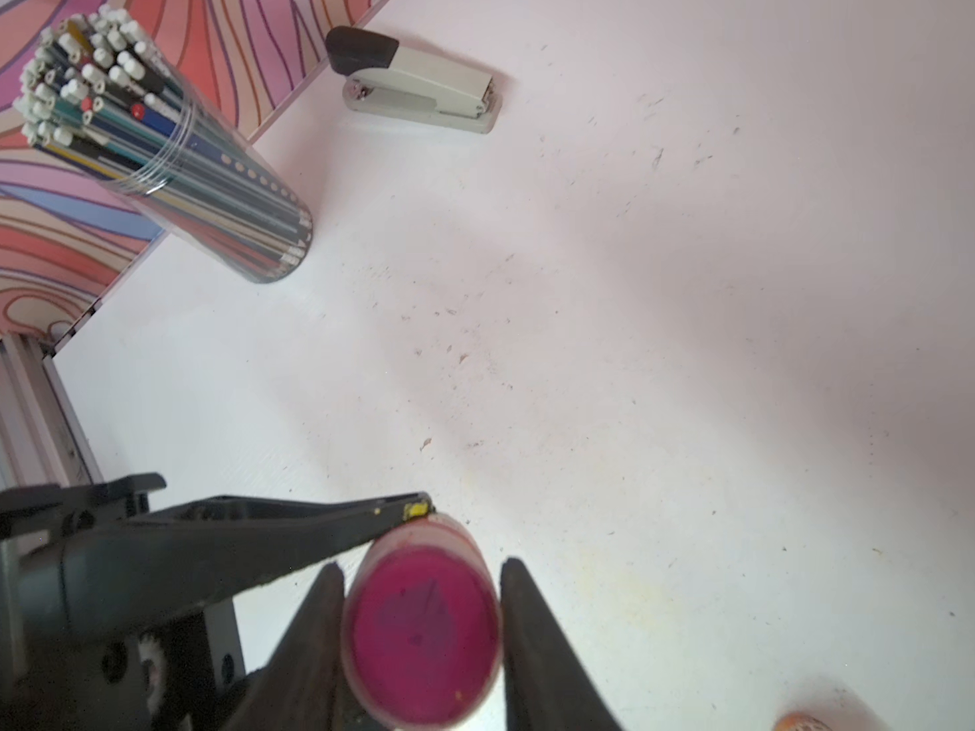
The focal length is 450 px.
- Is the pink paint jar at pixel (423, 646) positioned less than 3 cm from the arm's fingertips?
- yes
